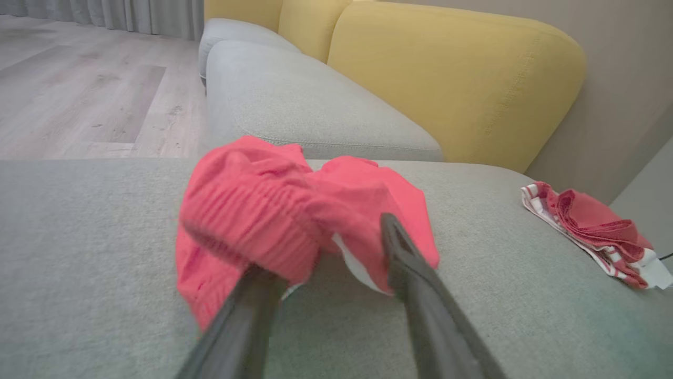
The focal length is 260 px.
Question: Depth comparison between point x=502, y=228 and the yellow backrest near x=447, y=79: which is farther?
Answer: The yellow backrest near x=447, y=79 is farther.

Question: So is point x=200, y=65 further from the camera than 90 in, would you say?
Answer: no

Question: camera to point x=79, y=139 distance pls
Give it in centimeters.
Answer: Approximately 86.8 cm.

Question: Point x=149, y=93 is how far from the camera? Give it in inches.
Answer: Its depth is about 51.8 in.

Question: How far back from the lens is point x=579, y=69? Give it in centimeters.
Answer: I'd say 62.6 cm.

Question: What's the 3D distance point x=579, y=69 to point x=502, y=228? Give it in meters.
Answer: Somewhere around 0.653 m.

